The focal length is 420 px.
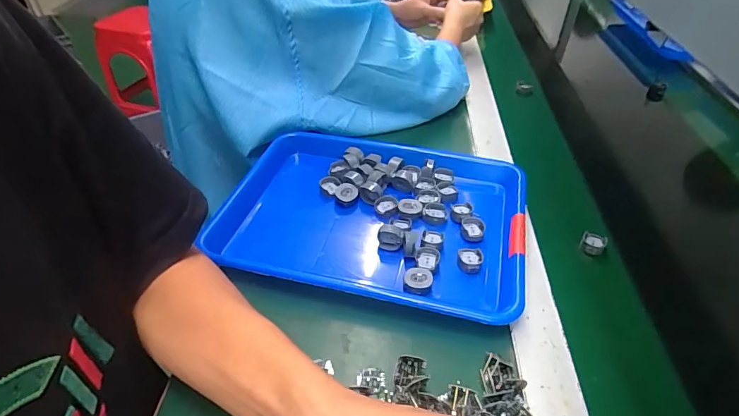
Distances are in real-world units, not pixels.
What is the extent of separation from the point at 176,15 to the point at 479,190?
1.593ft

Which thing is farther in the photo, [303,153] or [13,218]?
[303,153]

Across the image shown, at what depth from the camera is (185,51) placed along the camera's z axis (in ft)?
1.981

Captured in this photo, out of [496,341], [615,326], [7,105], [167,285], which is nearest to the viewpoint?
[7,105]

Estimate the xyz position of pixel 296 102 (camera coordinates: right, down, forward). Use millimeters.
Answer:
(-101, -146, 600)

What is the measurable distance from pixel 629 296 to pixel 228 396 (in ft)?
1.490

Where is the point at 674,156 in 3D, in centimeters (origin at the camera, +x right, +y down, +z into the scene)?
(94.7, -15.7, 131.1)

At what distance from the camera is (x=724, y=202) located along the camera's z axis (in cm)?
116.4

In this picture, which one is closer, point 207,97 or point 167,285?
point 167,285

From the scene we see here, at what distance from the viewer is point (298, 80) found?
2.005 ft

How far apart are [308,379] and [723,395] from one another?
2.334 ft

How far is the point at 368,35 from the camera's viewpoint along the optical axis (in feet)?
1.871

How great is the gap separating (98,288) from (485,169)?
432 mm

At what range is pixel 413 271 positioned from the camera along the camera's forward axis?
0.423m

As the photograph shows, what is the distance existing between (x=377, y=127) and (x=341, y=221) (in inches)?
8.38

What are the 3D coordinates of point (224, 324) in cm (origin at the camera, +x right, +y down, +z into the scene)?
(-9.5, 7.7, 27.8)

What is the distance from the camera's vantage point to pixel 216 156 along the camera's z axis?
666 millimetres

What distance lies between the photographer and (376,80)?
605mm

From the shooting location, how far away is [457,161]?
0.547 m

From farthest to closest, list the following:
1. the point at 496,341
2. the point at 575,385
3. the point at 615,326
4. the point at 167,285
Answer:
the point at 615,326
the point at 496,341
the point at 575,385
the point at 167,285

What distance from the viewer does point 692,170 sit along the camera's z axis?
1.233 m

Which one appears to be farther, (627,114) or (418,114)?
(627,114)
